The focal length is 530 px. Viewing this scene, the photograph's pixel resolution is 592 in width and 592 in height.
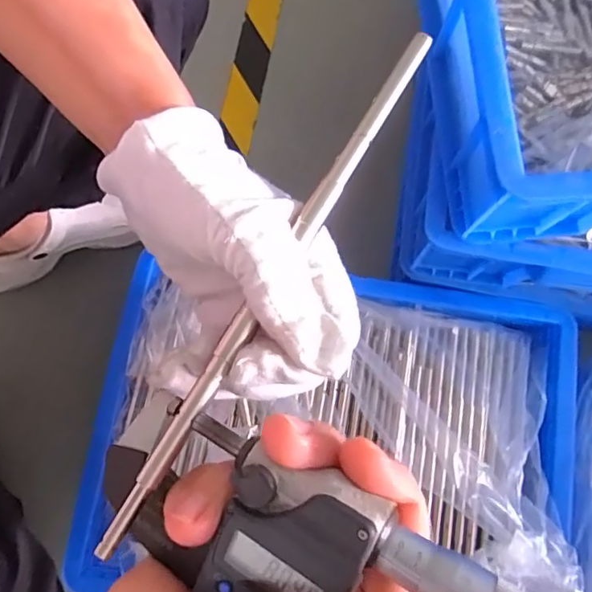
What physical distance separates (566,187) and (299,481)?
22.7 cm

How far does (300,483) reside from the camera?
152 mm

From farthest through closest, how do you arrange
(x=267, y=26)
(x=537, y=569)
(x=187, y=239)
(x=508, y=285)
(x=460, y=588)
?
(x=267, y=26)
(x=508, y=285)
(x=537, y=569)
(x=187, y=239)
(x=460, y=588)

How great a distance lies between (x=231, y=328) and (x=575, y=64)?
357mm

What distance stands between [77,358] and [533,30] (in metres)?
0.620

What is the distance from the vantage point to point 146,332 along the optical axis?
46.6 centimetres

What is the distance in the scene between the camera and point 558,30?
394 millimetres

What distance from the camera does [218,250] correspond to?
0.171 m

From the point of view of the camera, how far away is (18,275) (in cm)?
57.0

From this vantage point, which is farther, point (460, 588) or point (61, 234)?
point (61, 234)

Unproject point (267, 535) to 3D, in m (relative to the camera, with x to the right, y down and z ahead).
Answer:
(-0.008, 0.066, 0.147)

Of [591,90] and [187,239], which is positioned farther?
[591,90]

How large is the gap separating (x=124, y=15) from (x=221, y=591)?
0.216m

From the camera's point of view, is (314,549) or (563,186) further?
(563,186)

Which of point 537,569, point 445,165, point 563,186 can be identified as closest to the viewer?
point 563,186

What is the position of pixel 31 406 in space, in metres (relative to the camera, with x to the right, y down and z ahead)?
(-0.343, 0.144, 0.684)

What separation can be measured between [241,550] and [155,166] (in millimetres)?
128

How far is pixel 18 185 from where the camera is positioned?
1.122 feet

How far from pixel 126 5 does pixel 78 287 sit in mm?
521

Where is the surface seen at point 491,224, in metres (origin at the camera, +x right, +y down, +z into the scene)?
(0.136, -0.050, 0.369)

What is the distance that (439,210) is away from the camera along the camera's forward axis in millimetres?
403

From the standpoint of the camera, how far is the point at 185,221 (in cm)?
17.3

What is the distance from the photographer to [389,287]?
1.611 ft
